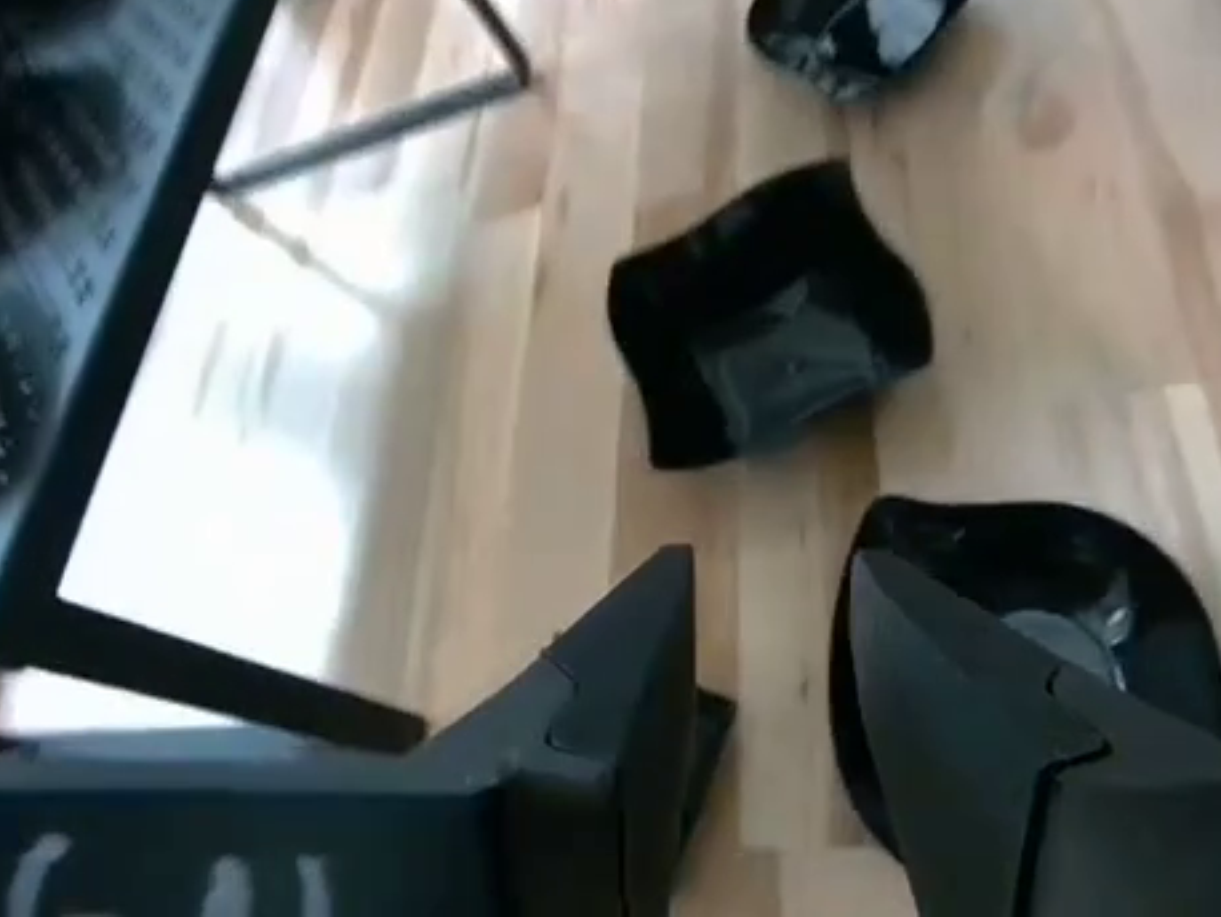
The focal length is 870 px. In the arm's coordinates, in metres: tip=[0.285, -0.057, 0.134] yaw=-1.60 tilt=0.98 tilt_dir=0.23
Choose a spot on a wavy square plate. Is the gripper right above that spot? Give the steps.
Wavy square plate: at (766, 358)
Where the gripper would land: (941, 802)
Error right in the picture ≈ -0.036 m
Error up in the picture ≈ 0.142 m
Picture right, in the arm's axes = (cos(yaw), sin(yaw)) = (cos(-1.60), sin(-1.60)) = (-0.029, -1.000)
Picture up, in the arm's axes = (-sin(yaw), cos(yaw)) = (1.000, -0.029)
Move = error right × picture right + error up × picture up = -0.036 × (-0.029, -1.000) + 0.142 × (1.000, -0.029) = (0.143, 0.032) m
Goal = tip + move = (0.285, -0.057) + (0.143, 0.032) = (0.428, -0.025) m
Distance to move = √(0.143² + 0.032²) = 0.147 m
Lined up (within 0.02 m)? 0.147 ≥ 0.02, so no
